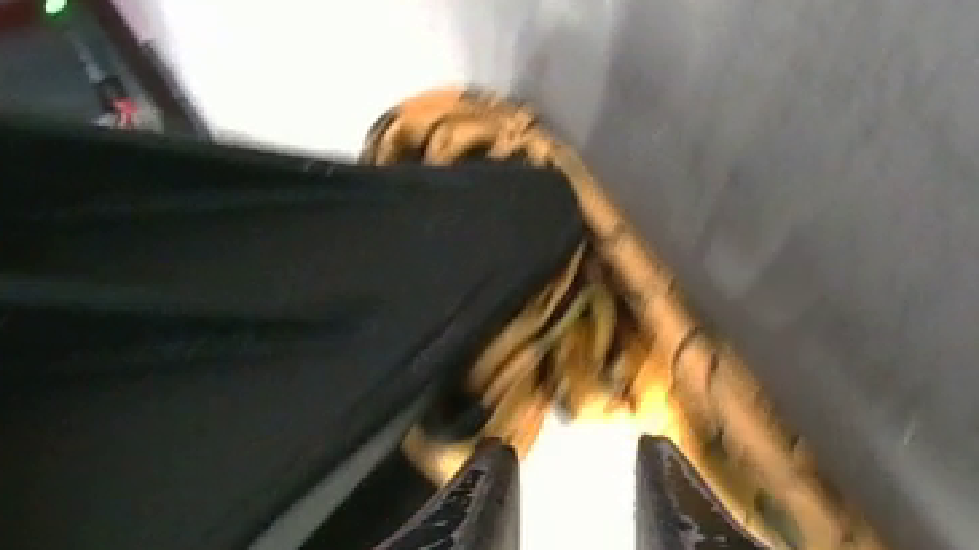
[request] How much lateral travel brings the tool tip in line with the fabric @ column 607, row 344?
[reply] right: 0.004 m
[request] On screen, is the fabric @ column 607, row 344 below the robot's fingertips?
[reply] no
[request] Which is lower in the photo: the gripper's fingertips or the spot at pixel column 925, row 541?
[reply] the spot at pixel column 925, row 541
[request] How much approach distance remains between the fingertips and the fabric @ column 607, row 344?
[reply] roughly 0.014 m
